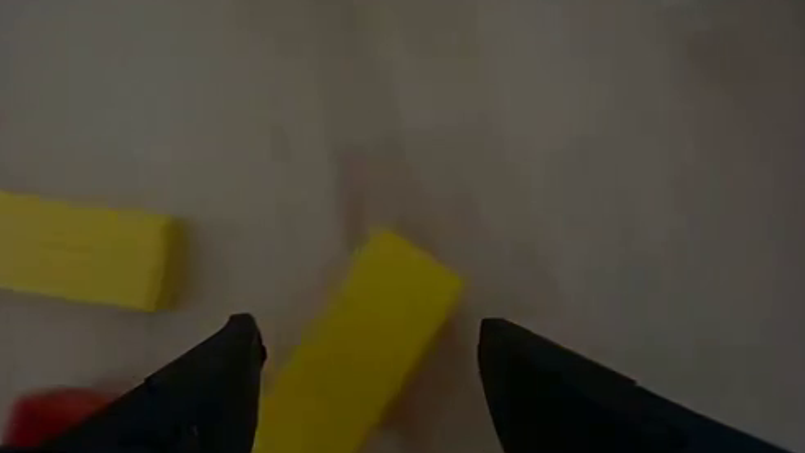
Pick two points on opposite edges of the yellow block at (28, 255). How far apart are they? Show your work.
Real size: about 2.3 cm
Endpoints: (24, 289), (37, 199)
Size in the image = sqrt((37 - 24)^2 + (289 - 199)^2) = 91 px
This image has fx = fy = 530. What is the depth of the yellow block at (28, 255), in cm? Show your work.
Depth = focal length * real size / size in the image = 530 * 2.3 / 91 = 13.4 cm
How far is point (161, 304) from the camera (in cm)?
13.4
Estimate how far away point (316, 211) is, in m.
0.140
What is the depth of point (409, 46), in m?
0.143
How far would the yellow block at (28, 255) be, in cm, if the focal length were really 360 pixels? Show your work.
Depth = focal length * real size / size in the image = 360 * 2.3 / 91 = 9.1 cm
